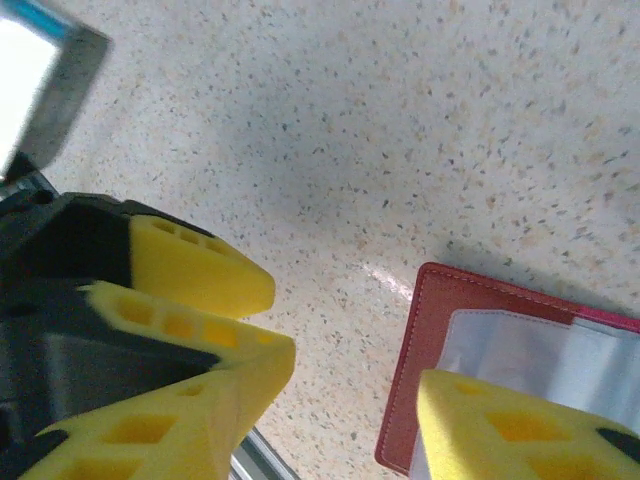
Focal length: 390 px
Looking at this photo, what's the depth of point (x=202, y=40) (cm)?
24.1cm.
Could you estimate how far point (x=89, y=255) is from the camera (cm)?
14.4cm.
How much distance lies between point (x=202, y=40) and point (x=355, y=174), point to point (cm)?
13.9cm.
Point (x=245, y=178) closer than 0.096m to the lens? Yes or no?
No.
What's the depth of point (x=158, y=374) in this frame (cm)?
8.7cm.
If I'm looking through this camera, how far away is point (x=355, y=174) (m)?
0.191m.
